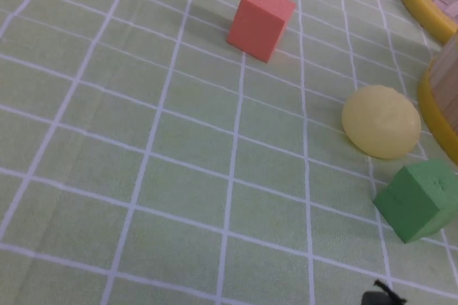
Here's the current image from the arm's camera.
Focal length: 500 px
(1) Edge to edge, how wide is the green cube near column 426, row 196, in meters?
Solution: ~0.048 meters
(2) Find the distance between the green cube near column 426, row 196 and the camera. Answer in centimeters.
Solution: ~28.1 centimeters
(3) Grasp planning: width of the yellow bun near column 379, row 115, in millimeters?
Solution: ~54 millimeters
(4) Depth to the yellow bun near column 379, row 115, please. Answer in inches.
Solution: ~12.9 inches
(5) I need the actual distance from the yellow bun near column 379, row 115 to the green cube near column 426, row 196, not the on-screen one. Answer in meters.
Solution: ~0.072 meters
